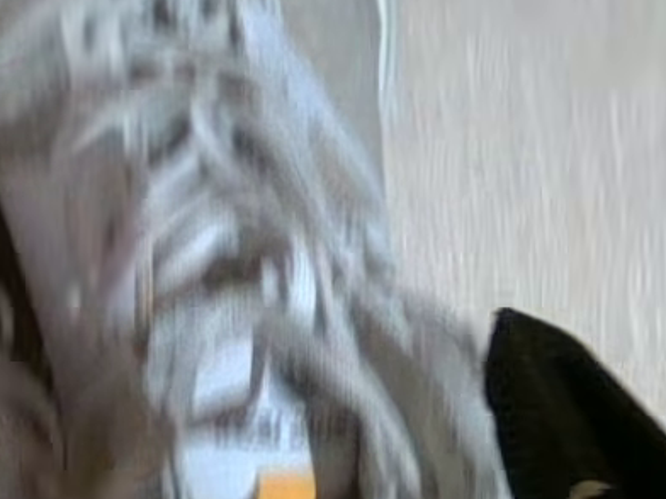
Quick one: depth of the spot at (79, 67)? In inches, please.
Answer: 9.4 in.
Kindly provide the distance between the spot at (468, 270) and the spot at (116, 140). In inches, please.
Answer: 5.5 in.
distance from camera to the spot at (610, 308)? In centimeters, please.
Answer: 35.7 cm.
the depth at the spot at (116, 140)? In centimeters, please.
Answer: 23.0 cm.
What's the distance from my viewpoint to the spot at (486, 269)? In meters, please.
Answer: 0.338 m.
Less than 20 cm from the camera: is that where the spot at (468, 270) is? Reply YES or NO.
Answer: NO.
